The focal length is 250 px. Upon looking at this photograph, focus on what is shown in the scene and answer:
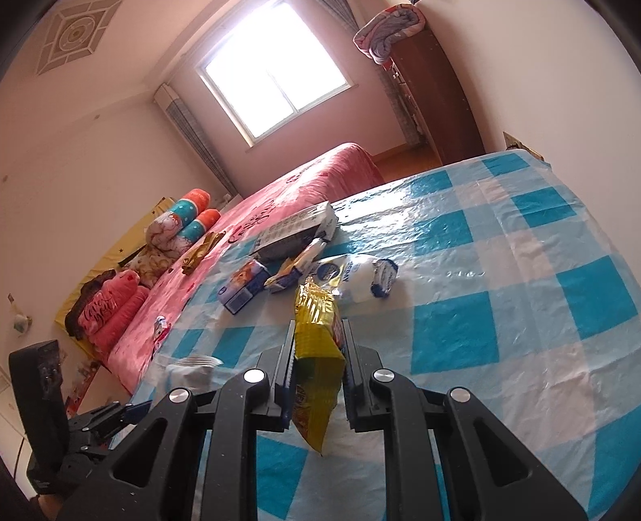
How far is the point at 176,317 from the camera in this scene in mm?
806

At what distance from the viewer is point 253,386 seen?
6.9 cm

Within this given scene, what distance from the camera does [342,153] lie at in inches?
54.50

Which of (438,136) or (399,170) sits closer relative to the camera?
(438,136)

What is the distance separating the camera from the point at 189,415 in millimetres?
57

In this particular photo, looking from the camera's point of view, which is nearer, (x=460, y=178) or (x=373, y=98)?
(x=460, y=178)

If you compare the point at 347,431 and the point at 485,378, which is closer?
the point at 485,378

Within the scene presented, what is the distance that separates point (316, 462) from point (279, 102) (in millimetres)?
3040

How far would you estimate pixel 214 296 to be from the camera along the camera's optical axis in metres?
0.388

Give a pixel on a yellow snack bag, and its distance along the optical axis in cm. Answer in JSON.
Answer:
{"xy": [314, 354], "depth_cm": 8.6}

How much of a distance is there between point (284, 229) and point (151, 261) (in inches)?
81.89

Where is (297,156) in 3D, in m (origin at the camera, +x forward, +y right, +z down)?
(2.687, -0.262, -1.198)

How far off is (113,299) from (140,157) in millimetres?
1888

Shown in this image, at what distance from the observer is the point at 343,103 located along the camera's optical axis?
2.181 m

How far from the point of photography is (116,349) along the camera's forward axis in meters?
1.098

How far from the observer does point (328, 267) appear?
23.9 cm

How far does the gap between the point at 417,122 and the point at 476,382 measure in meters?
2.352

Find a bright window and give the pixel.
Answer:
[272,75]

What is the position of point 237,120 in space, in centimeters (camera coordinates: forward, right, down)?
(260.8, -101.9, -172.6)
